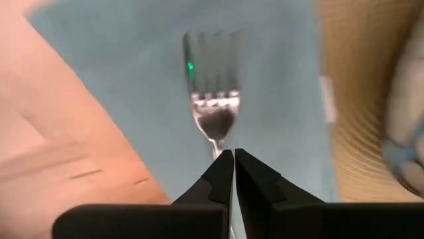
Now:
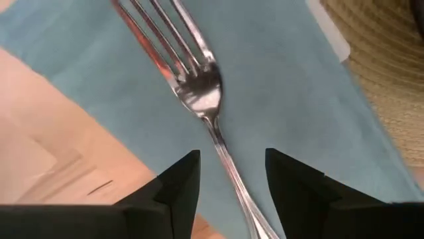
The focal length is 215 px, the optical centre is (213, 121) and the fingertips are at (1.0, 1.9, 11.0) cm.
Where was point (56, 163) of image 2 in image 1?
[44, 143]
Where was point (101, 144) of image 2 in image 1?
[103, 136]
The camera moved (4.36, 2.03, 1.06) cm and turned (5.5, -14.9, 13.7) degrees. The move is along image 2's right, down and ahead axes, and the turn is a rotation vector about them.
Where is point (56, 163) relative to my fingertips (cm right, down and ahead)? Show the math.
Same point in image 1: (44, 143)
Lens distortion: small
Without the rotation = (44, 143) rotated by (-5.5, 14.9, -13.7) degrees = (128, 188)
Parallax in x = 128 - 56 = 72 px
Pixels from centre = 128 - 213 = -85 px
Depth = (focal length × move right - pixels from centre × move ahead) / parallax = (215 × 4.36 - (-85) × 1.06) / 72 = (937.4 - (-90.1)) / 72 = 1027.5 / 72 = 14.3 cm
Right of the camera ≈ -10.6 cm
Down from the camera ≈ 2.8 cm
From the fingertips = (right, down, depth) - fingertips = (-10.6, 2.8, 14.3) - (1.0, 1.9, 11.0) = (-11.6, 0.9, 3.3) cm
Between the fingers? no
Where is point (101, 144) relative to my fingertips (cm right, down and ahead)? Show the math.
Same point in image 1: (103, 136)
Lens distortion: small
Without the rotation = (103, 136) rotated by (-5.5, 14.9, -13.7) degrees = (173, 172)
Parallax in x = 173 - 101 = 72 px
Pixels from centre = 173 - 213 = -40 px
Depth = (focal length × move right - pixels from centre × move ahead) / parallax = (215 × 4.36 - (-40) × 1.06) / 72 = (937.4 - (-42.4)) / 72 = 979.8 / 72 = 13.6 cm
Right of the camera = (x - centre x) × depth / focal length = (101 - 213) × 13.6 / 215 = -7.1 cm
Down from the camera = (y - centre y) × depth / focal length = (144 - 121) × 13.6 / 215 = 1.5 cm
From the fingertips = (right, down, depth) - fingertips = (-7.1, 1.5, 13.6) - (1.0, 1.9, 11.0) = (-8.1, -0.4, 2.6) cm
Between the fingers? no
